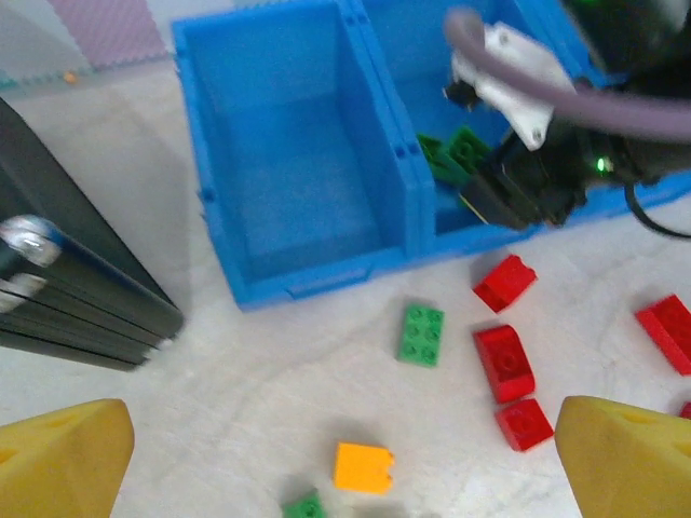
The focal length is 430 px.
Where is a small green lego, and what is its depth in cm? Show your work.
Pixel: (421, 342)
Edge pixels: (417, 363), (427, 307)
Apparent span = sqrt((427 - 417)^2 + (363 - 307)^2) = 57 px
True span ≈ 4.9 cm
Distance from the camera = focal length * true span / apparent span = 430 * 4.9 / 57 = 37.0 cm
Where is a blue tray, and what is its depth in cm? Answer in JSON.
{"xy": [310, 94], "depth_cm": 45.2}
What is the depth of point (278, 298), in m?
0.34
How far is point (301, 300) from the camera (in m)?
0.39
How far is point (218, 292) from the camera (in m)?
0.39
